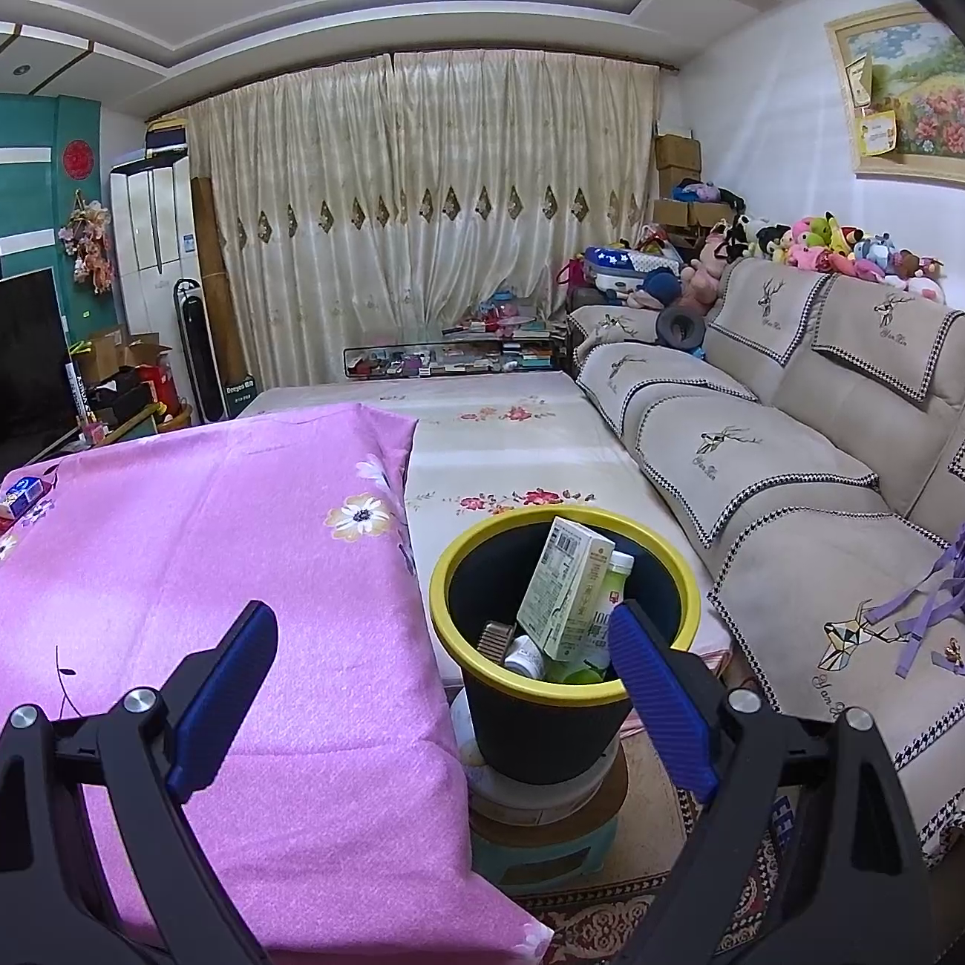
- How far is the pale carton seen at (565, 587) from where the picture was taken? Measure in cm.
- approximately 40 cm
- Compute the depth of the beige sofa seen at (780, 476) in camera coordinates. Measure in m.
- approximately 0.83 m
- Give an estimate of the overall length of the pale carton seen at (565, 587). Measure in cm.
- approximately 13 cm
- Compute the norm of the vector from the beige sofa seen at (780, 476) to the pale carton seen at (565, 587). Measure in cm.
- approximately 79 cm
